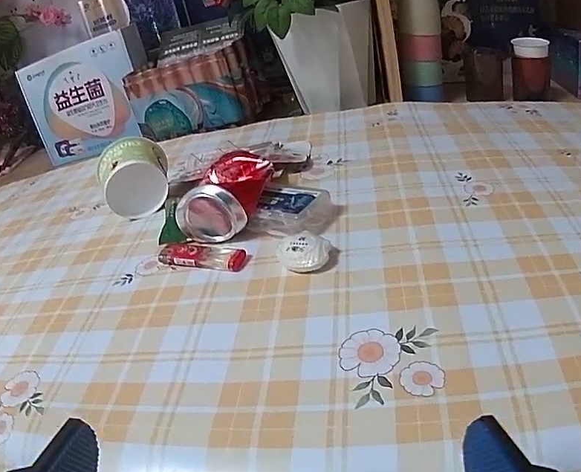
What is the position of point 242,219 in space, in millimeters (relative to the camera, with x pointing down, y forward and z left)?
(-14, 396, 41)

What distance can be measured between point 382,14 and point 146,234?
0.449 m

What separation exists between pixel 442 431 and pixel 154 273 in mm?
283

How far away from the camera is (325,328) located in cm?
30.4

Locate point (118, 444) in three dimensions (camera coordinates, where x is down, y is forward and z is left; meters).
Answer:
(0.126, 0.248, 0.107)

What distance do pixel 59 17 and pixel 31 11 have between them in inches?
5.60

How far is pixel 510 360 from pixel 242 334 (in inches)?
7.11

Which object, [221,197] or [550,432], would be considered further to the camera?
[221,197]

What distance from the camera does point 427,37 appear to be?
2.121 feet

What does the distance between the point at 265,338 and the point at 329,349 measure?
0.046 metres

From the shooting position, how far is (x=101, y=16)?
82.9cm

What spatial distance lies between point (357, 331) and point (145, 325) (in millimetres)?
165

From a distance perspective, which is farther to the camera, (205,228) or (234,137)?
(234,137)

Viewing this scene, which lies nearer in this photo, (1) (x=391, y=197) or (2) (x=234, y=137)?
(1) (x=391, y=197)

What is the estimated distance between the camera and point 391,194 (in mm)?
440

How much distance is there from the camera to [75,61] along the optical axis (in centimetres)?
77.7

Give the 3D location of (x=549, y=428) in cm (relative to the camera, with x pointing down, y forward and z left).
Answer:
(9.9, 20.3, -14.2)

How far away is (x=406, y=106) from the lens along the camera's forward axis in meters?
0.657

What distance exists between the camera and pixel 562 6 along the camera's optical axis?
2.523ft

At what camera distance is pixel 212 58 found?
0.681 metres

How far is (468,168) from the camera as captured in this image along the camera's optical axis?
0.464 meters

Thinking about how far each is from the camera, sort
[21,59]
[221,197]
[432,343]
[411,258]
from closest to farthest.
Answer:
[432,343] < [411,258] < [221,197] < [21,59]

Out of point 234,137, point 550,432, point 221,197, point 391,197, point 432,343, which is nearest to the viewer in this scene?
point 550,432
